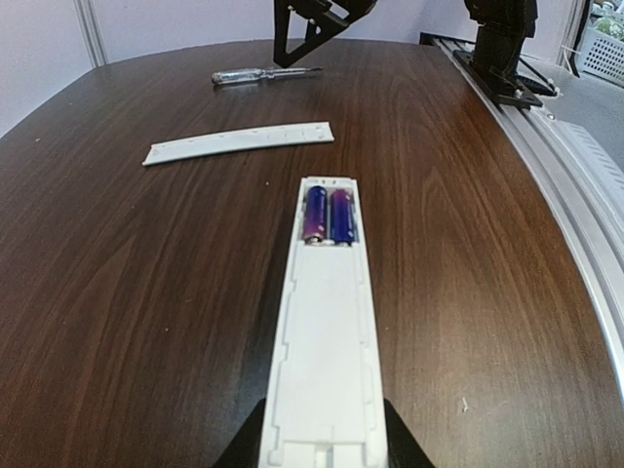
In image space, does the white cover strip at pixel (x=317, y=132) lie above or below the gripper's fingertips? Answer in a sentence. In the image, the white cover strip at pixel (x=317, y=132) is above the gripper's fingertips.
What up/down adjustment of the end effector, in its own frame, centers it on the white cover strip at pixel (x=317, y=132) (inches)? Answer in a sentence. For the arm to point straight at the white cover strip at pixel (x=317, y=132), its up/down shift in the end effector's frame is 2.5 inches up.
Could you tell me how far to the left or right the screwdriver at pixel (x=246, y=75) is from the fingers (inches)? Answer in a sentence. I need to move sideways to line up with the screwdriver at pixel (x=246, y=75), and the move is 3.6 inches to the left.
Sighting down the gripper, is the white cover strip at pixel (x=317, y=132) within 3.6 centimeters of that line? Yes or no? no
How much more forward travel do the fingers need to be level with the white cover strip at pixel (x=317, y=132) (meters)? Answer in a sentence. Moving straight along its axis, the tool tip reaches the level of the white cover strip at pixel (x=317, y=132) after 0.198 meters.
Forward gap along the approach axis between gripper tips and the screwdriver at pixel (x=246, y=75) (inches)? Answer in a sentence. Only counting the approach direction, the screwdriver at pixel (x=246, y=75) is forward of the fingertip plane by 12.8 inches.
